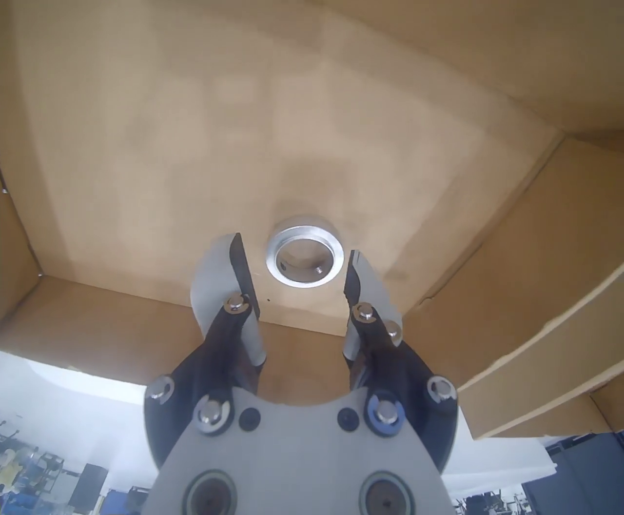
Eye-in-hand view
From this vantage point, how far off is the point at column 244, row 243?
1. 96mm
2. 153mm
2
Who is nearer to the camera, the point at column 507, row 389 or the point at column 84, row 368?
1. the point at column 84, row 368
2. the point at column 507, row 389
1
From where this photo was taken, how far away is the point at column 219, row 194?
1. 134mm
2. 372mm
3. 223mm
1
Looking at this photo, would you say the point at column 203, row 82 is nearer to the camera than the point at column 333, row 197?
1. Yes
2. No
1
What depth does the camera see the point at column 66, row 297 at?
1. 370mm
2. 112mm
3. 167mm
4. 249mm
3
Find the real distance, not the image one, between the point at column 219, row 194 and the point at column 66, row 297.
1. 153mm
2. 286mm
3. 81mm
1
